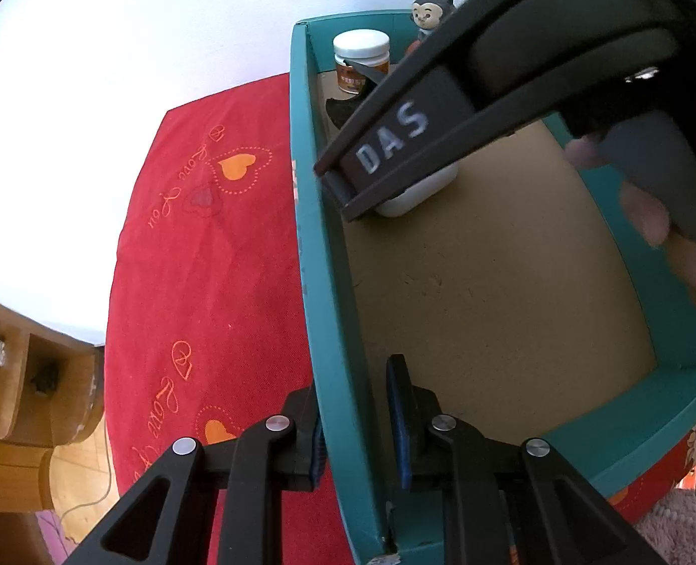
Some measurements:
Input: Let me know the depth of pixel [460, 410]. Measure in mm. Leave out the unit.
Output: 120
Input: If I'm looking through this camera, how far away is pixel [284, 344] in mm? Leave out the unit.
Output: 145
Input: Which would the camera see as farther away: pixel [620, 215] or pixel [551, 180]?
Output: pixel [551, 180]
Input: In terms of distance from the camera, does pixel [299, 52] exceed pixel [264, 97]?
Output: No
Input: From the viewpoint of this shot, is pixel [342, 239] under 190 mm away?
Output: Yes
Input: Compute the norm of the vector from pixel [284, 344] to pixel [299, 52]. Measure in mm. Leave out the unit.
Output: 175
